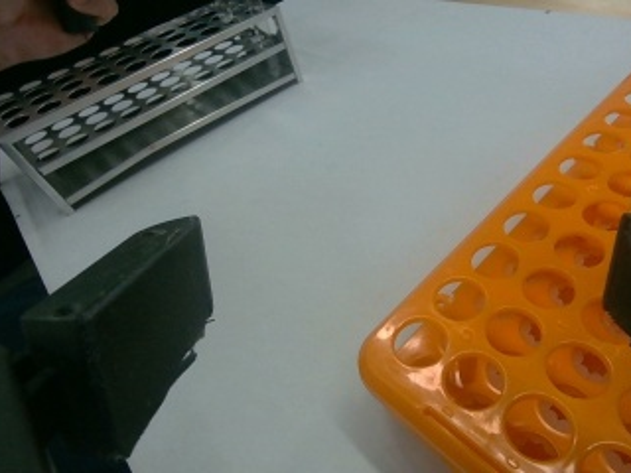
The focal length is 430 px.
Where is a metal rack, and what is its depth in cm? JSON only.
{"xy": [166, 87], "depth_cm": 37.1}
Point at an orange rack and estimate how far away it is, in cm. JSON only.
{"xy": [499, 361], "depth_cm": 13.7}
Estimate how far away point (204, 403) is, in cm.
20.3
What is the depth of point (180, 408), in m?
0.203
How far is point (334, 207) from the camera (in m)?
0.284
